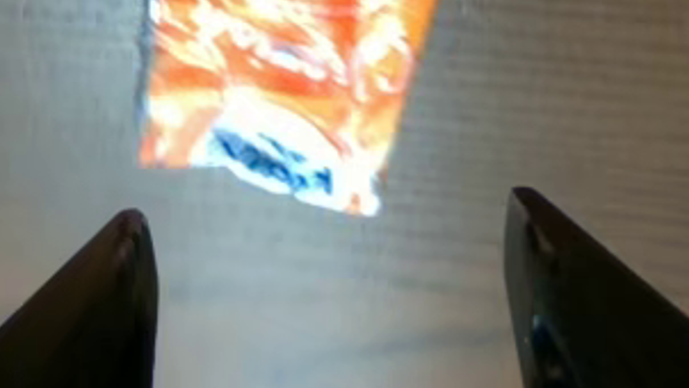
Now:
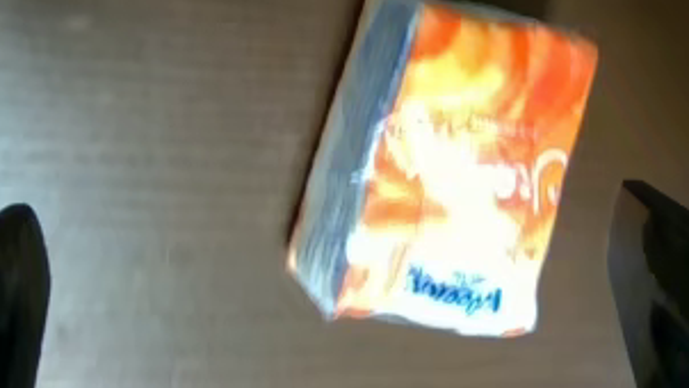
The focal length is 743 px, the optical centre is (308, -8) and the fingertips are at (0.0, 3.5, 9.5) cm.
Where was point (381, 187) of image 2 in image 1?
[173, 50]
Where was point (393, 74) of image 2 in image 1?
out of view
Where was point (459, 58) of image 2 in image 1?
out of view
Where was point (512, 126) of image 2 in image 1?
[310, 4]
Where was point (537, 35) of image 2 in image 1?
out of view
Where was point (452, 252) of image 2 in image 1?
[266, 125]
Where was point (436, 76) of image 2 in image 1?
out of view
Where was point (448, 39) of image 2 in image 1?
out of view
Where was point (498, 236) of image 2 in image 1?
[317, 118]
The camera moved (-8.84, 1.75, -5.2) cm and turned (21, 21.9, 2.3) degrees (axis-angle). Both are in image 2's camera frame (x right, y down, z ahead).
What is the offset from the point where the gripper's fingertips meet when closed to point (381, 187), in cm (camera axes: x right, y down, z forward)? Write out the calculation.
Match in image 1: (173, 50)
Lens distortion: small
With the camera's turn undone = (173, 50) rotated by (-21, -21.9, -2.3) degrees = (-192, 402)
Shift in x = -192 - 381 = -573 px
Pixels from centre = -192 - 308 = -500 px
Depth = (focal length * move right - pixels from centre * move ahead) / shift = (743 * (-8.84) - (-500) * (-5.2)) / (-573) = (-6568.12 - 2600) / (-573) = -9168.12 / (-573) = 16.0 cm
Right of the camera = (x - centre x) * depth / focal length = (381 - 308) * 16.0 / 743 = 1.6 cm
Down from the camera = (y - centre y) * depth / focal length = (187 - (-8)) * 16.0 / 743 = 4.2 cm
Offset = (right, down, depth) - fingertips = (1.6, 4.2, 16.0) - (0.0, 3.5, 9.5) = (1.6, 0.7, 6.5) cm
Is that point where the fingertips would close? no
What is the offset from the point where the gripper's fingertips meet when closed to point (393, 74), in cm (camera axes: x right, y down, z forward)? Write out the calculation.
Match in image 1: out of view, so can't triangulate
Depth ≈ 15.6 cm
Right of the camera = (x - centre x) * depth / focal length = (393 - 308) * 15.6 / 743 = 1.8 cm
Down from the camera = (y - centre y) * depth / focal length = (74 - (-8)) * 15.6 / 743 = 1.7 cm
Offset = (right, down, depth) - fingertips = (1.8, 1.7, 15.6) - (0.0, 3.5, 9.5) = (1.8, -1.8, 6.1) cm
Is that point where the fingertips would close? no
